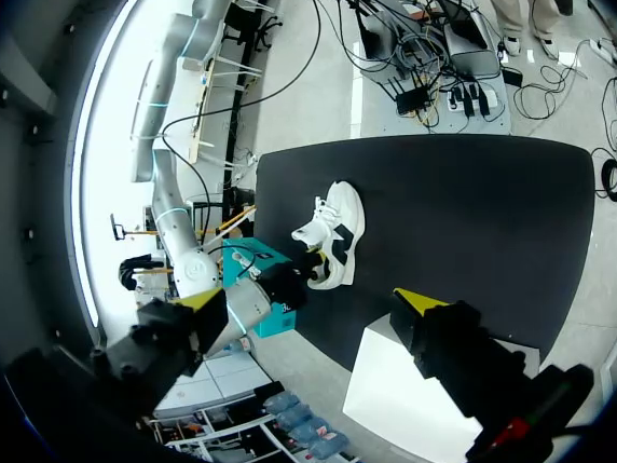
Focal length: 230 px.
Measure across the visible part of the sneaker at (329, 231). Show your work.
True span ≈ 23.2 cm
Edges: (322, 200), (341, 284)
Apparent span = √((341 - 322)² + (284 - 200)²) = 86 px
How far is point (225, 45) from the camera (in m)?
2.97
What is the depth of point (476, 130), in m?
0.79
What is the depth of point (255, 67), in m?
3.03
